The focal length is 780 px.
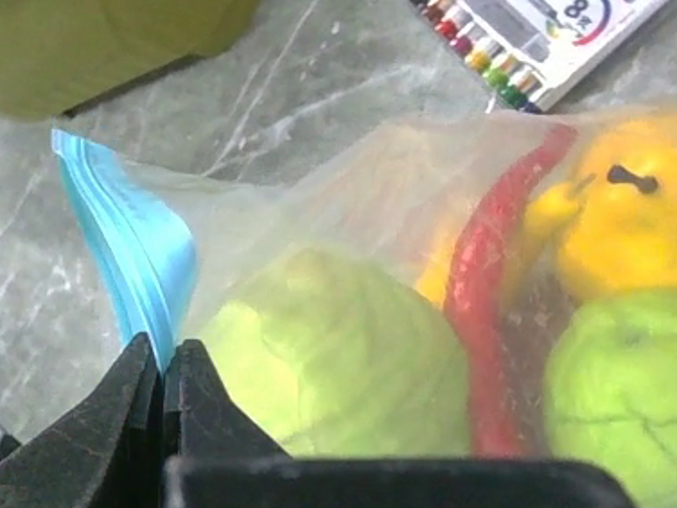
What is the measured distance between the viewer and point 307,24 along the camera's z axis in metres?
0.436

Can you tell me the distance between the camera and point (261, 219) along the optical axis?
0.415 m

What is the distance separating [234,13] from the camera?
0.443 meters

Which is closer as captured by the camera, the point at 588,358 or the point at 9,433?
the point at 588,358

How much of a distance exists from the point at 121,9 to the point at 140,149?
125 millimetres

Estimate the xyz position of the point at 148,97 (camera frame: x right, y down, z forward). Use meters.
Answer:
(-0.125, -0.102, 0.496)

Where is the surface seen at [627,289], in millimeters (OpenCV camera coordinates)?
(88, 11, 263)

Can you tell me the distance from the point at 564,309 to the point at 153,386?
18.3cm

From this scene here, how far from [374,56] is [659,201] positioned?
0.186 metres

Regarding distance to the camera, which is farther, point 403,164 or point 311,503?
point 403,164

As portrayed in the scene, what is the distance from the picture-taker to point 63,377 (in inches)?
19.82

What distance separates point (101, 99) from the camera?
1.701 feet

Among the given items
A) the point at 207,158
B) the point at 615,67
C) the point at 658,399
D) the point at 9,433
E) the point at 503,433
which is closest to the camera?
the point at 658,399

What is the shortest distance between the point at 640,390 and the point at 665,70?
154mm

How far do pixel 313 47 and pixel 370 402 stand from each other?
25.8cm

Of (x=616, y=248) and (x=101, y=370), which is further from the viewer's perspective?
(x=101, y=370)

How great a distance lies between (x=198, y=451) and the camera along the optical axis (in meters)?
0.088

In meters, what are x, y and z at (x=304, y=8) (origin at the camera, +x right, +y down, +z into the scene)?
(-0.021, -0.138, 0.440)

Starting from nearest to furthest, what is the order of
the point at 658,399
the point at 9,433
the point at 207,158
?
the point at 658,399
the point at 207,158
the point at 9,433

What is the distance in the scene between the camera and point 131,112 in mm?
501

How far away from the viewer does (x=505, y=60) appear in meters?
0.363

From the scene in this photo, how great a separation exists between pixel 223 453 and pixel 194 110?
1.335 feet

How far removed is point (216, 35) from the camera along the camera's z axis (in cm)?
44.7
